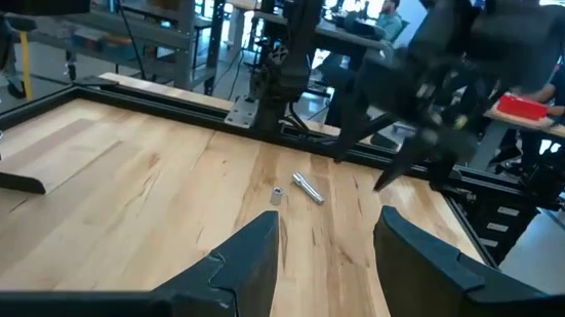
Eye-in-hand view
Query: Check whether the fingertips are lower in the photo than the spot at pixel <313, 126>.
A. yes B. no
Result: A. yes
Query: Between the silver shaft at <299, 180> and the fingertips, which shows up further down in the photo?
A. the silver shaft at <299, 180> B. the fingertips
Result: B. the fingertips
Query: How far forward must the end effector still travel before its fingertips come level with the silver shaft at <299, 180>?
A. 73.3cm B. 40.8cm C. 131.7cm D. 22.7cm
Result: B. 40.8cm
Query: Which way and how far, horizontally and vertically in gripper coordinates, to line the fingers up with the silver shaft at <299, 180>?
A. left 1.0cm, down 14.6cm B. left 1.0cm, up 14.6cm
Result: A. left 1.0cm, down 14.6cm
